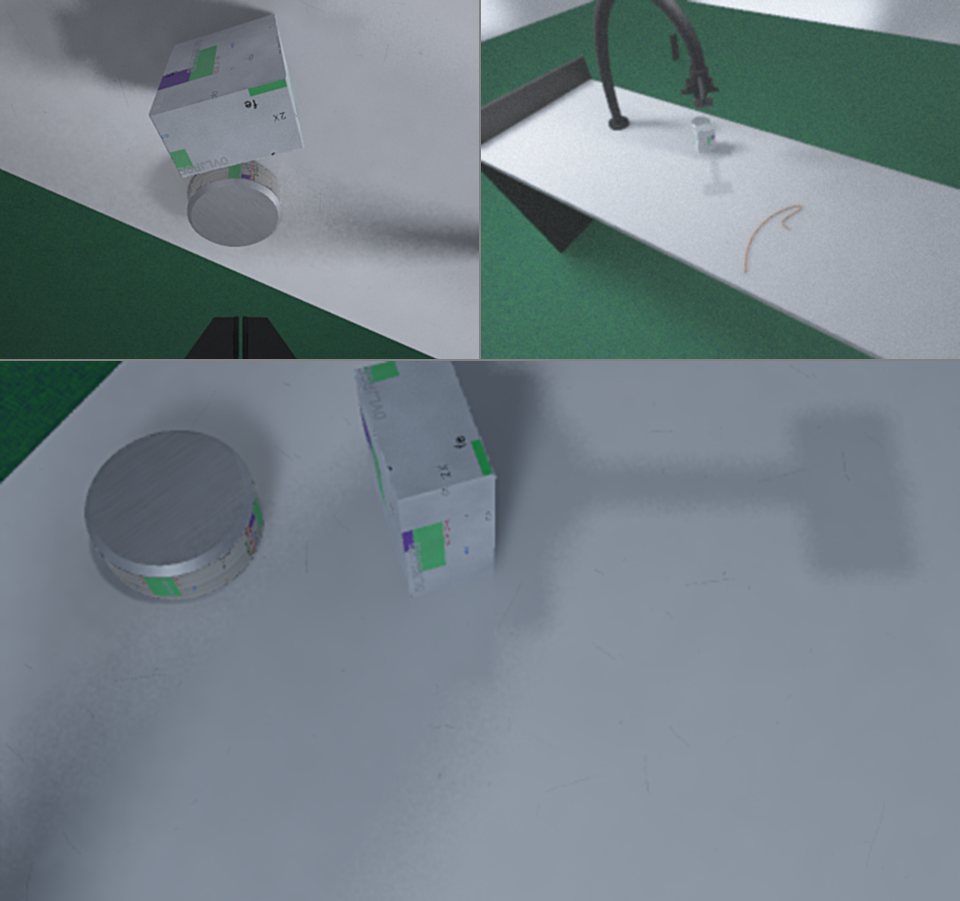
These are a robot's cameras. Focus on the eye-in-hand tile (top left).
camera depth of the box located at (227, 99)	19.2 centimeters
camera range to pixel (313, 341)	226.8 centimeters
range to the can located at (235, 205)	32.7 centimeters
pixel (303, 350) depth (from camera)	234.4 centimeters
